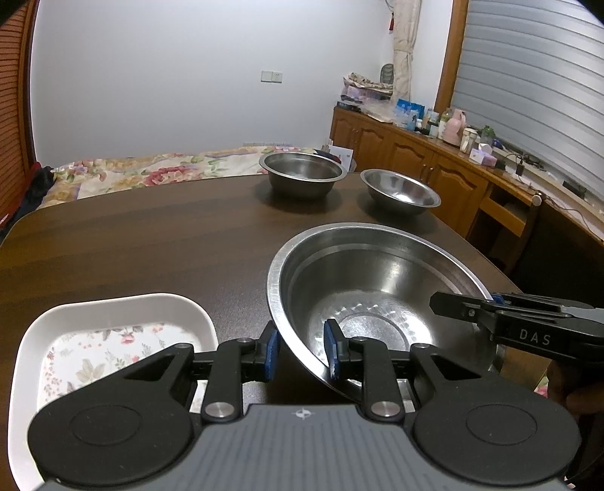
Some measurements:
- the switch plate located at (275, 77) observed depth: 6.1 ft
- line length the spot at (255, 64) to the switch plate located at (275, 77): 0.7 ft
- sensor-to-spot at (222, 32) distance: 4.8 ft
- more remote of the spot at (174, 167) and the spot at (319, 121): the spot at (319, 121)
- further back: the spot at (135, 65) or the spot at (114, 366): the spot at (135, 65)
- measured depth of the spot at (255, 64): 5.7 ft
- camera depth of the spot at (154, 80): 4.9 ft
